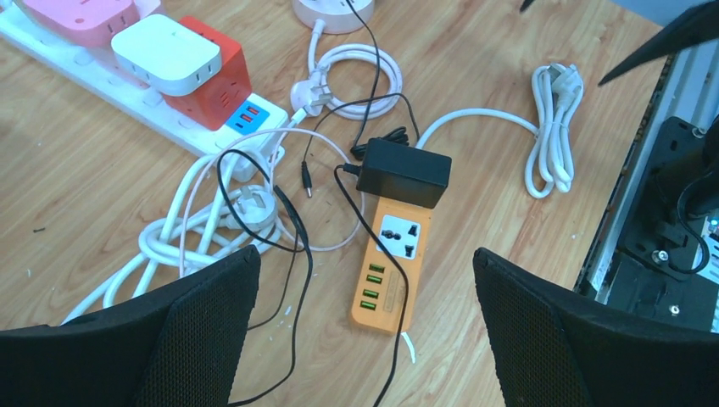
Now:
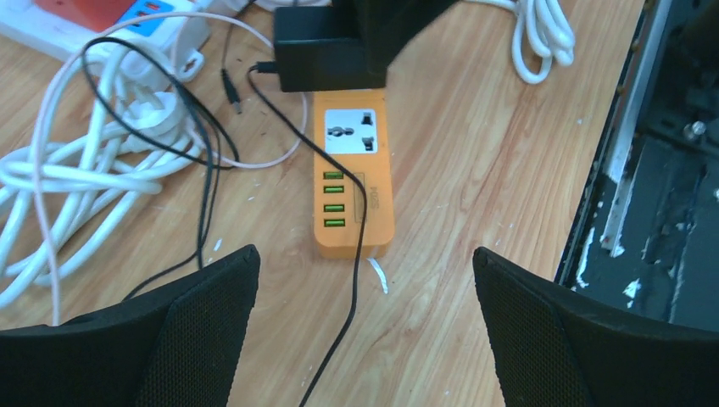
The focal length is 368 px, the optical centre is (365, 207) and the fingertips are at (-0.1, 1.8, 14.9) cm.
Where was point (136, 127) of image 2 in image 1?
[244, 221]
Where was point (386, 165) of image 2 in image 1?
[417, 270]
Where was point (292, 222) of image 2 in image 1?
[345, 298]
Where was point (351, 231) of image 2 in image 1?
[378, 316]
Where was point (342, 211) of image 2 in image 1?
[375, 298]
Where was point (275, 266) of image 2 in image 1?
[332, 332]
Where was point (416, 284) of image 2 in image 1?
[437, 358]
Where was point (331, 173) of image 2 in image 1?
[375, 265]
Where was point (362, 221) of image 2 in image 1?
[389, 311]
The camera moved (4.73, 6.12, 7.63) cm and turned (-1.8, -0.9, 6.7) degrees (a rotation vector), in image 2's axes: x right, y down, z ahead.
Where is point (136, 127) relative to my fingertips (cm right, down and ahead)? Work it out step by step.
Same point in image 1: (244, 221)
Lens distortion: small
With the camera's turn undone = (244, 221) rotated by (1.8, 0.9, -6.7) degrees = (252, 223)
Shift in x = 252 - 136 = 116 px
Pixels from centre = 252 - 365 = -113 px
Depth = (focal length * move right - pixels from centre * move ahead) / shift = (368 * 4.73 - (-113) * 7.63) / 116 = (1740.64 - (-862.19)) / 116 = 2602.83 / 116 = 22.4 cm
Right of the camera ~ -14.2 cm
Down from the camera ~ -4.9 cm
Offset = (right, down, depth) - fingertips = (-14.2, -4.9, 22.4) - (-0.1, 1.8, 14.9) = (-14.1, -6.7, 7.5) cm
Between the fingers? no
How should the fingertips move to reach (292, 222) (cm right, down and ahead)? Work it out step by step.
Same point in image 1: (345, 298)
Lens distortion: small
With the camera's turn undone = (345, 298) rotated by (1.8, 0.9, -6.7) degrees = (361, 287)
Shift in x = 361 - 292 = 69 px
Pixels from centre = 361 - 365 = -4 px
Depth = (focal length * move right - pixels from centre * move ahead) / shift = (368 * 4.73 - (-4) * 7.63) / 69 = (1740.64 - (-30.52)) / 69 = 1771.16 / 69 = 25.7 cm
Right of the camera = (x - centre x) * depth / focal length = (292 - 365) * 25.7 / 368 = -5.1 cm
Down from the camera = (y - centre y) * depth / focal length = (222 - 207) * 25.7 / 368 = 1.0 cm
Offset = (right, down, depth) - fingertips = (-5.1, 1.0, 25.7) - (-0.1, 1.8, 14.9) = (-5.0, -0.8, 10.8) cm
Between the fingers? no
